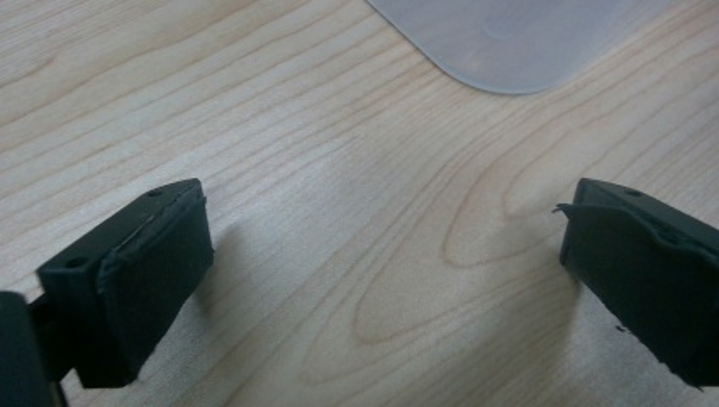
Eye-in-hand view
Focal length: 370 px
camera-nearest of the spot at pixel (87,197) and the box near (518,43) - the spot at pixel (87,197)
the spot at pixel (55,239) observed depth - 0.098m
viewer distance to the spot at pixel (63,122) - 0.111m
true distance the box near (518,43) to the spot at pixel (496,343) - 0.098m
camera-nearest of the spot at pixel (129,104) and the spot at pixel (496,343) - the spot at pixel (496,343)
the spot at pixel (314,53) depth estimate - 0.122m
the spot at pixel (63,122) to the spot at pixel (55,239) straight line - 0.038m
